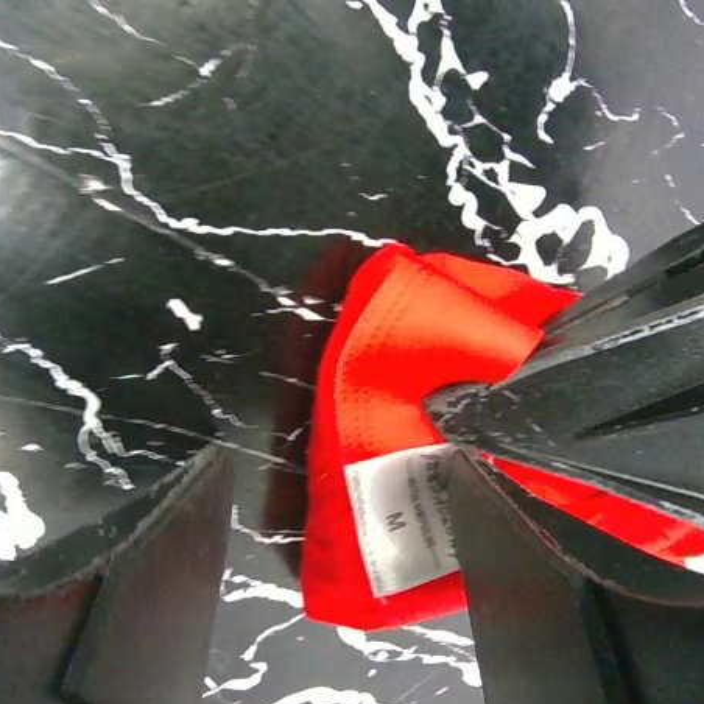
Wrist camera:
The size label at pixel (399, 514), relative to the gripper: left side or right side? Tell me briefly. The size label at pixel (399, 514)? right.
